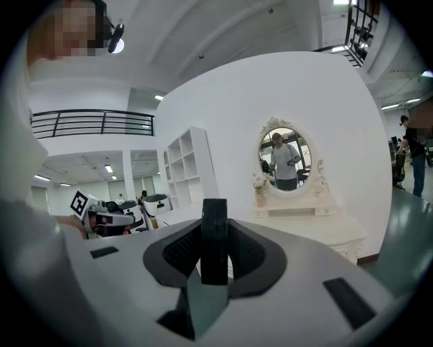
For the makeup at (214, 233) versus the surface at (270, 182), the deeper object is the surface at (270, 182).
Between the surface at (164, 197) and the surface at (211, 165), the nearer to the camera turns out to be the surface at (211, 165).
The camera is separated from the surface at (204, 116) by 4.5 feet.
